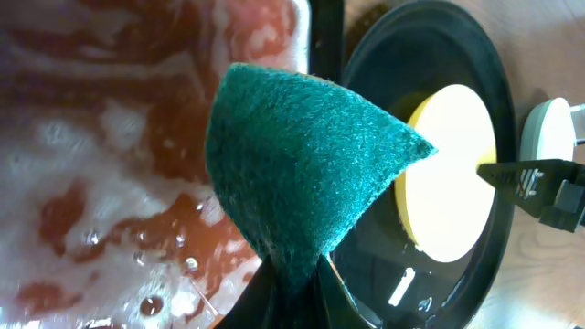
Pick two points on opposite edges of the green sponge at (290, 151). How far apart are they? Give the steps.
True size ≈ 5.5 cm
Edge pixels: (229, 215), (350, 91)
Size in pixels = sqrt((350 - 229)^2 + (215 - 91)^2) = 173 px
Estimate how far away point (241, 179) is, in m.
0.09
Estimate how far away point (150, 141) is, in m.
0.16
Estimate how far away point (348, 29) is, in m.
0.25
